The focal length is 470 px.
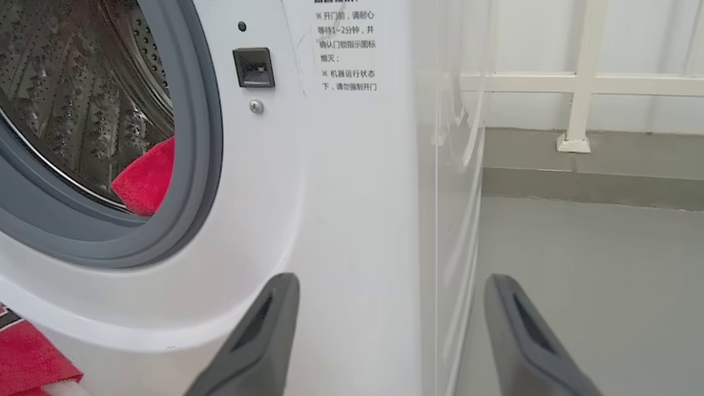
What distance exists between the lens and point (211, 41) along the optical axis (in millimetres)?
263

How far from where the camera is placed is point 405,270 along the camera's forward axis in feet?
0.896

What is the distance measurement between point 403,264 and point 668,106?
97.6 centimetres

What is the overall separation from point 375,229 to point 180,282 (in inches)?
7.51

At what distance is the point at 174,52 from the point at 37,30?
0.411 metres

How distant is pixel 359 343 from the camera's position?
0.317m

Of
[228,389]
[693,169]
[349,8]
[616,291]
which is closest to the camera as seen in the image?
[228,389]

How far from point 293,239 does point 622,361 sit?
1.712 ft

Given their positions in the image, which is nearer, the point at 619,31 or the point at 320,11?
the point at 320,11

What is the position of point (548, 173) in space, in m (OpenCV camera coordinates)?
(0.393, -0.050, 0.915)

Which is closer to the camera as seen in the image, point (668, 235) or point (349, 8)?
point (349, 8)

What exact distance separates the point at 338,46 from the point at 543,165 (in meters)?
0.817

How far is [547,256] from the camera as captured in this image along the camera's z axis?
77.8 cm

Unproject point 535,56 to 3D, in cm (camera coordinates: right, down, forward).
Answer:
(37.7, -29.0, 94.5)

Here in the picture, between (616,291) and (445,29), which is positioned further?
(616,291)

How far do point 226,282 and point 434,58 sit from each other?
22.4 cm

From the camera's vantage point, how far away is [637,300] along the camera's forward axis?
673mm

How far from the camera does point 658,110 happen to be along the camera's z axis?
38.28 inches

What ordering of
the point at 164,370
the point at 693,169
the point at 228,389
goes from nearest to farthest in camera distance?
the point at 228,389
the point at 164,370
the point at 693,169

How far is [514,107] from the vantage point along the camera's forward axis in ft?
3.330

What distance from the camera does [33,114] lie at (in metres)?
0.544

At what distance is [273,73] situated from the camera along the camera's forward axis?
0.848 ft

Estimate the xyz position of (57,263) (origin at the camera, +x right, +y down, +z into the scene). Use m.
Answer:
(-0.259, 0.058, 0.418)
